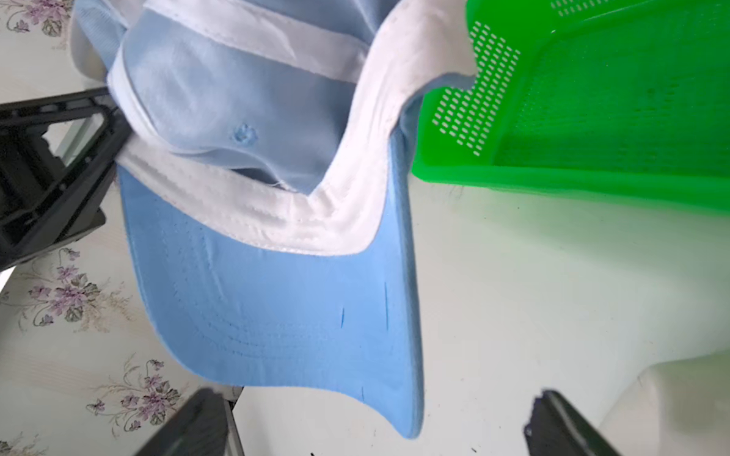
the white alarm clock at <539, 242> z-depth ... Not found.
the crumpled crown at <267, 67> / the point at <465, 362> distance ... 13 inches.
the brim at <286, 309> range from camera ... 8 inches.
